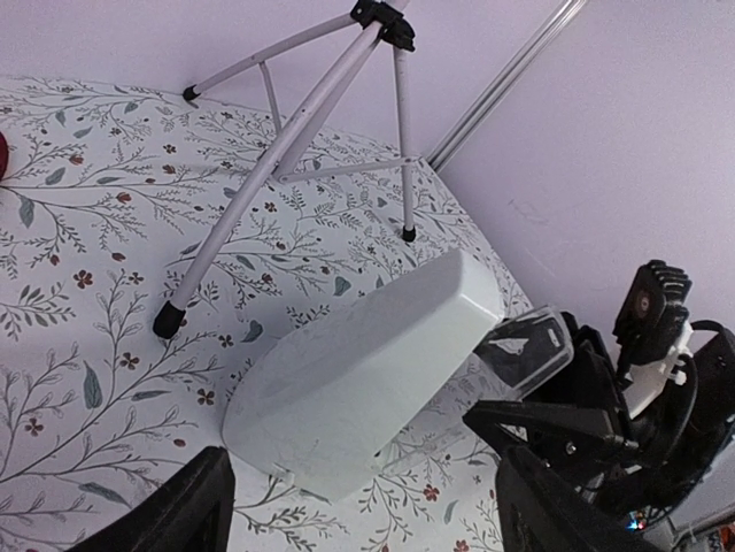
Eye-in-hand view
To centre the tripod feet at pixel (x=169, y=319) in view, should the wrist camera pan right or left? Left.
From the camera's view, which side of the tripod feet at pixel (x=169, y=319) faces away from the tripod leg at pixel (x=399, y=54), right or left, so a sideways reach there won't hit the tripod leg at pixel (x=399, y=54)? Left.
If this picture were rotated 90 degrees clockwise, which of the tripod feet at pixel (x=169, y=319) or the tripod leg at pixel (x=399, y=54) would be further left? The tripod feet.
